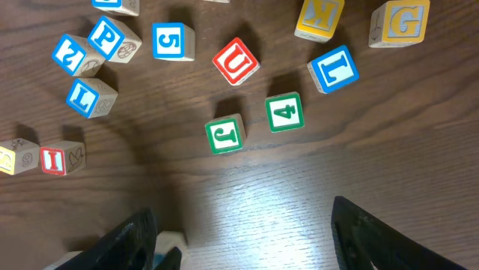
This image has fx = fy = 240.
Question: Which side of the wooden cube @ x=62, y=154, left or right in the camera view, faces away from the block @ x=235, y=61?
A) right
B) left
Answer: B

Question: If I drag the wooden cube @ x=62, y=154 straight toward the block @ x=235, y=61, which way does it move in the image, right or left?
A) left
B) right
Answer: B

